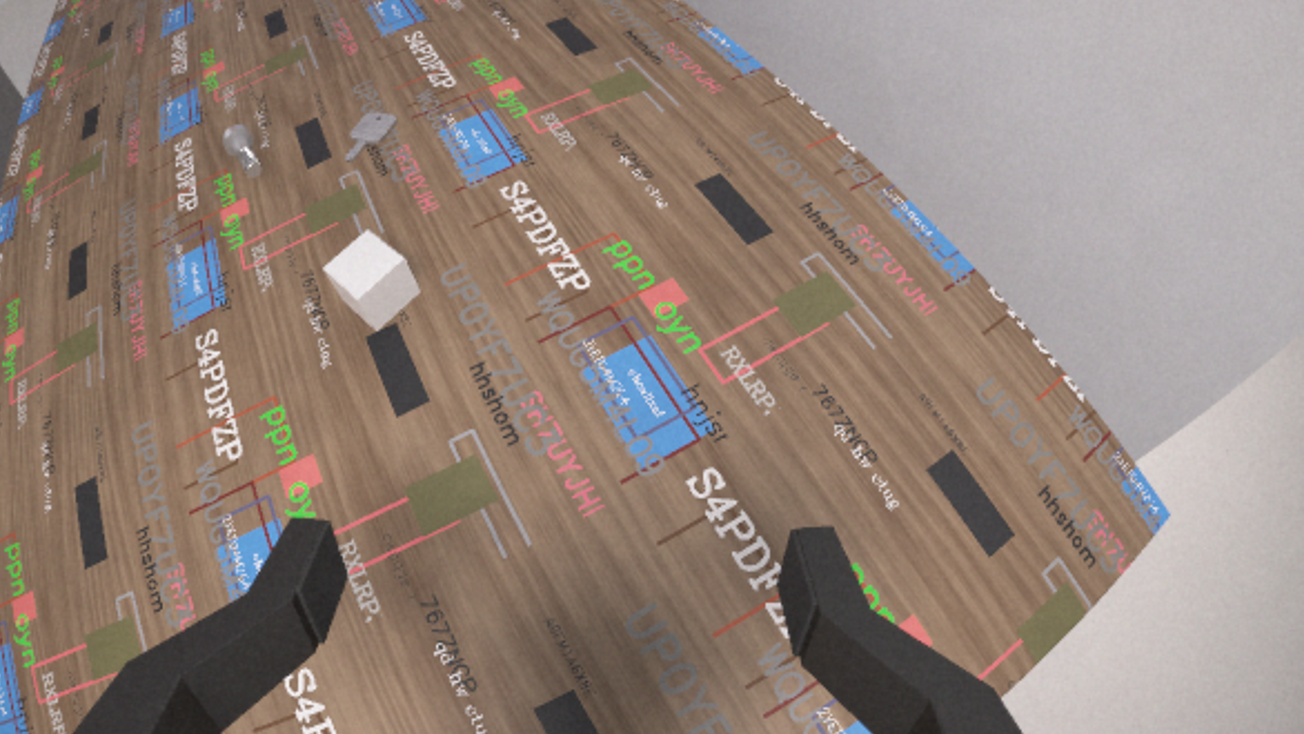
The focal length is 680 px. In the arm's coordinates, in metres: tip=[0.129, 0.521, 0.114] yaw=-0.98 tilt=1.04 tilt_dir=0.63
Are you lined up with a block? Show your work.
Block: pixel (372, 279)
Spot straight below the gripper: (595, 626)
Error right in the image: about -0.112 m
Error up in the image: about 0.160 m
Image right, in the arm's axes = (cos(yaw), sin(yaw)) = (cos(-0.98), sin(-0.98)) = (0.557, -0.830)
Image up, in the arm's axes = (-sin(yaw), cos(yaw)) = (0.830, 0.557)
Move = error right * image right + error up * image up = -0.112 * (0.557, -0.830) + 0.160 * (0.830, 0.557) = (0.070, 0.182) m
Target = tip + move = (0.129, 0.521) + (0.070, 0.182) = (0.199, 0.703) m
Length of the move = sqrt(0.070^2 + 0.182^2) = 0.195 m
Lined up (within 0.02 m)? 0.195 >= 0.02, so no
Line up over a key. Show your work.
Key: pixel (370, 132)
Spot straight below the gripper: (595, 626)
Error right in the image: about -0.158 m
Error up in the image: about 0.307 m
Image right, in the arm's axes = (cos(yaw), sin(yaw)) = (cos(-0.98), sin(-0.98)) = (0.557, -0.830)
Image up, in the arm's axes = (-sin(yaw), cos(yaw)) = (0.830, 0.557)
Move = error right * image right + error up * image up = -0.158 * (0.557, -0.830) + 0.307 * (0.830, 0.557) = (0.167, 0.302) m
Target = tip + move = (0.129, 0.521) + (0.167, 0.302) = (0.296, 0.823) m
Length of the move = sqrt(0.167^2 + 0.302^2) = 0.345 m
Lined up before moving (within 0.02 m)? 0.345 >= 0.02, so no
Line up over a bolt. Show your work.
Bolt: pixel (241, 145)
Spot straight below the gripper: (595, 626)
Error right in the image: about -0.252 m
Error up in the image: about 0.294 m
Image right, in the arm's axes = (cos(yaw), sin(yaw)) = (cos(-0.98), sin(-0.98)) = (0.557, -0.830)
Image up, in the arm's axes = (-sin(yaw), cos(yaw)) = (0.830, 0.557)
Move = error right * image right + error up * image up = -0.252 * (0.557, -0.830) + 0.294 * (0.830, 0.557) = (0.104, 0.373) m
Target = tip + move = (0.129, 0.521) + (0.104, 0.373) = (0.233, 0.894) m
Length of the move = sqrt(0.104^2 + 0.373^2) = 0.387 m
Lined up before moving (within 0.02 m)? 0.387 >= 0.02, so no
